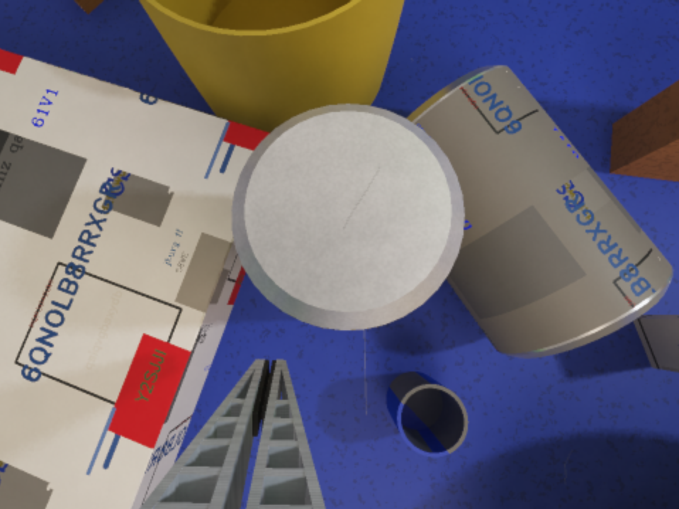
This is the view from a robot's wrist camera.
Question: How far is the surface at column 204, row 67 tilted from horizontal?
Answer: 89°

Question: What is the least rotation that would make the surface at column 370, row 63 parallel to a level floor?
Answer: 88°

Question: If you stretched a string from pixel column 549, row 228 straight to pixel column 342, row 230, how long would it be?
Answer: 9.8 centimetres

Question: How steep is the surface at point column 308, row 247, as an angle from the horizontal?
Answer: 0°

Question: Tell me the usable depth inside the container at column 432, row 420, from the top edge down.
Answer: 3.3 centimetres

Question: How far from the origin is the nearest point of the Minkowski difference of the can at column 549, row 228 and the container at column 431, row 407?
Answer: 2.7 centimetres

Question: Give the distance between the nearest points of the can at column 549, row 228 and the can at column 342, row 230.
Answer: 1.1 centimetres

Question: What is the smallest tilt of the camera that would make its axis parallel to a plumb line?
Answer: 8°

